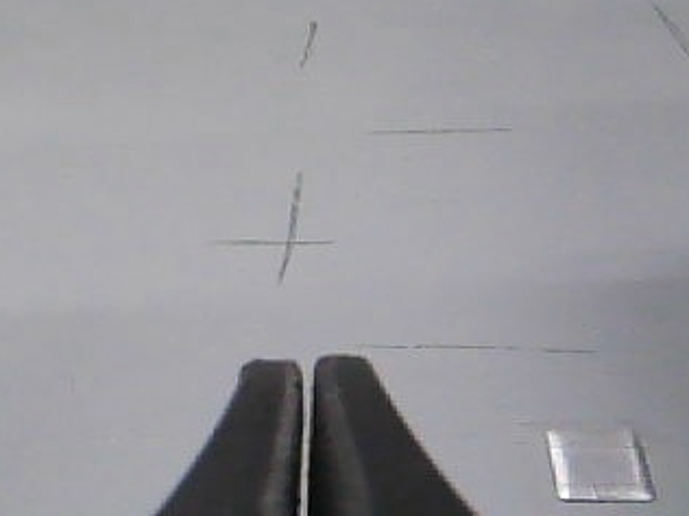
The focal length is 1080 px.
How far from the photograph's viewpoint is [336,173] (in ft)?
6.981

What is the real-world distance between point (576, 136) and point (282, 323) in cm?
84.5

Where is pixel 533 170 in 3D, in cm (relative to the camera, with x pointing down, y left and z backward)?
(-17.0, -36.5, -210.7)

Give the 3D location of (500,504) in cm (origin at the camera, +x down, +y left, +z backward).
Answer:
(30.3, -19.1, -137.6)

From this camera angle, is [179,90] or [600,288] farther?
[179,90]

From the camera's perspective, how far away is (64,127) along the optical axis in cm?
238.5

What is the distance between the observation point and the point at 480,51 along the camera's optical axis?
2.593m

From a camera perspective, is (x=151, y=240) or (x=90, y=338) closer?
(x=90, y=338)

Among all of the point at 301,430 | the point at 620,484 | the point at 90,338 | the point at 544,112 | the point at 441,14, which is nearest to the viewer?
the point at 301,430

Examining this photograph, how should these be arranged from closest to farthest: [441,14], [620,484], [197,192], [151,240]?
[620,484]
[151,240]
[197,192]
[441,14]

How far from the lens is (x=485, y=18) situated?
9.085ft

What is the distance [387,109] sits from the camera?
7.768 feet

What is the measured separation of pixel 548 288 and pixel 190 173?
0.789 metres

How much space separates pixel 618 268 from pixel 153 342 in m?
0.761

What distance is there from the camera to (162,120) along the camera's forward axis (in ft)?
7.766

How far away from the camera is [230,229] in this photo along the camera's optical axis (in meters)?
1.971

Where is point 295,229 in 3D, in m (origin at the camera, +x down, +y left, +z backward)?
(-0.051, 0.090, -1.954)

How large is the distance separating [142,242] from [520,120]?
858mm

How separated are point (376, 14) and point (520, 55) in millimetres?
443

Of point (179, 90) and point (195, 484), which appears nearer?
point (195, 484)

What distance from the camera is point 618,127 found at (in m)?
2.239

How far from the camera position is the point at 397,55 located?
2613 millimetres

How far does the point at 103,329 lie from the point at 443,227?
0.623 metres
